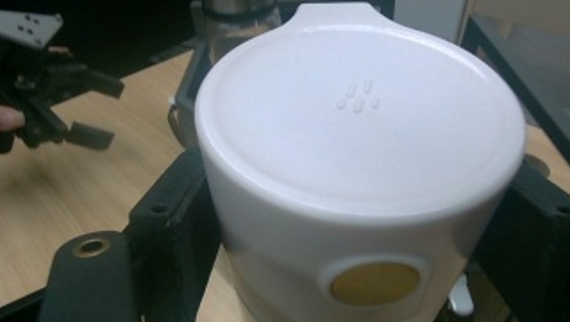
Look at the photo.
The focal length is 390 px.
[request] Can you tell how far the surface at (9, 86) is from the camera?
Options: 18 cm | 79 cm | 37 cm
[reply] 37 cm
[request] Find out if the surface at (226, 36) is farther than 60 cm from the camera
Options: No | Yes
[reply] No
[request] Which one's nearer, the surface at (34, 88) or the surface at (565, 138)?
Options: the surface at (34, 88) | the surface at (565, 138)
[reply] the surface at (565, 138)
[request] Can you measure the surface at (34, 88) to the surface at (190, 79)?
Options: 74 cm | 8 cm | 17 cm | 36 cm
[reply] 17 cm
